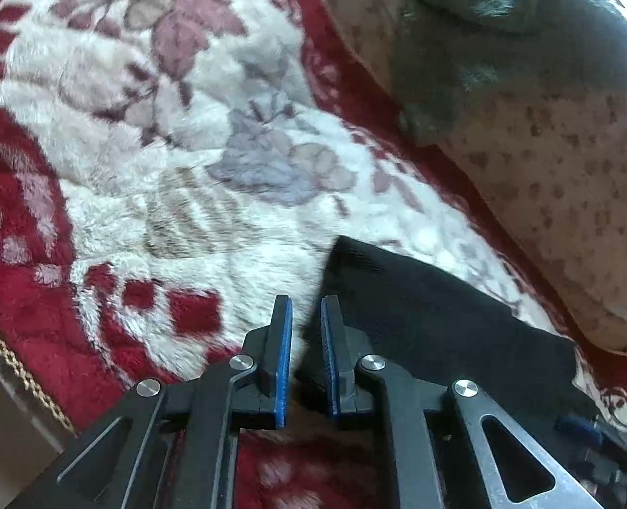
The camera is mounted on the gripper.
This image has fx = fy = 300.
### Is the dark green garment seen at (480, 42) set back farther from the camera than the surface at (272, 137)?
Yes.

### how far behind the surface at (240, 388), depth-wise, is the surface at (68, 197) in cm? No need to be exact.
6

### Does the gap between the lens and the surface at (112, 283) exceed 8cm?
Yes.

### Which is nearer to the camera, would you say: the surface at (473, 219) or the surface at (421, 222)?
surface at (421, 222)

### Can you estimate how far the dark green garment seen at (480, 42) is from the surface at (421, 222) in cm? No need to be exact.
32

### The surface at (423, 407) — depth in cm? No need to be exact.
7

